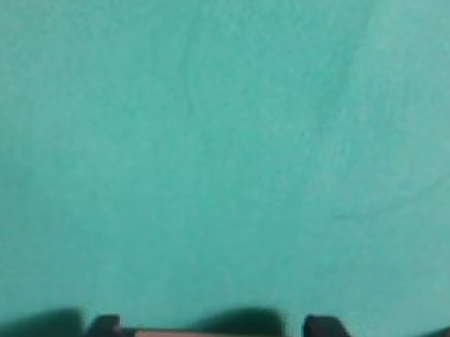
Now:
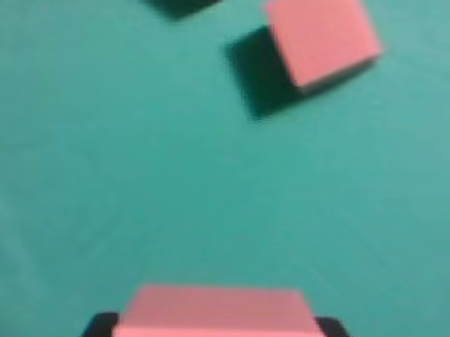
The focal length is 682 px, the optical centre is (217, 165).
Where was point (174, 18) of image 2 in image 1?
out of view
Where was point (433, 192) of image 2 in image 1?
out of view
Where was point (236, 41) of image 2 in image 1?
out of view
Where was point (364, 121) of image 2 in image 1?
out of view
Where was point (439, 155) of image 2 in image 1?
out of view
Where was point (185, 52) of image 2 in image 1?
out of view
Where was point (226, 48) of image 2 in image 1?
out of view
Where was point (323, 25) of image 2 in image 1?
out of view
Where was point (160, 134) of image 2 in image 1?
out of view
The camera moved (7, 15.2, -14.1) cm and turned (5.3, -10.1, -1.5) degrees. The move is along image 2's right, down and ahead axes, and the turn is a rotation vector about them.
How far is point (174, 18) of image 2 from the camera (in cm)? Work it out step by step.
Same point in image 1: out of view, so can't triangulate
Depth by eye: about 26.6 cm
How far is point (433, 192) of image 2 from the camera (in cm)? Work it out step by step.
Same point in image 1: out of view, so can't triangulate
Depth by eye: about 25.0 cm
